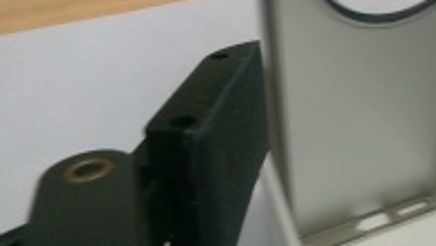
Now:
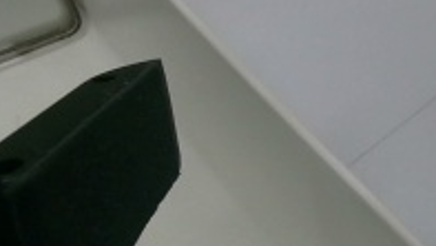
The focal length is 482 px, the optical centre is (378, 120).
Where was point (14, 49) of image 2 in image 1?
[382, 211]
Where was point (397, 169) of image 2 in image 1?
out of view
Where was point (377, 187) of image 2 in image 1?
out of view
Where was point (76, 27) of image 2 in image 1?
out of view
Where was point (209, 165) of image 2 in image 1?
out of view
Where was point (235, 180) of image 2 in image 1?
out of view
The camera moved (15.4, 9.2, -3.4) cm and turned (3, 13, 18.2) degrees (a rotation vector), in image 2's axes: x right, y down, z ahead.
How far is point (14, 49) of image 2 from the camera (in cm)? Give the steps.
Match in image 1: (382, 211)
Lens distortion: too large to triangulate
Depth by eye ≈ 24.0 cm
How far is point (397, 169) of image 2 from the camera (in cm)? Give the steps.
Match in image 1: out of view, so can't triangulate
Depth by eye ≈ 25.3 cm
